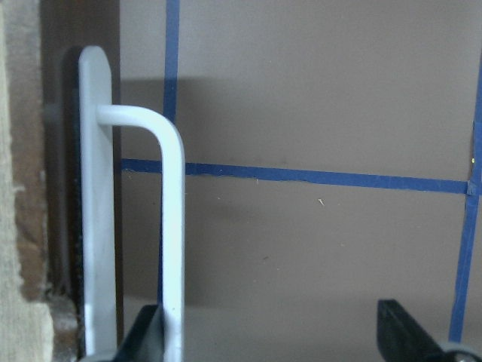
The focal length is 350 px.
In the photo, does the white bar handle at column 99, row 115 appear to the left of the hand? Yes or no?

Yes.

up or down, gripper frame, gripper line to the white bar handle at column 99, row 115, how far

Up 8.6 centimeters.

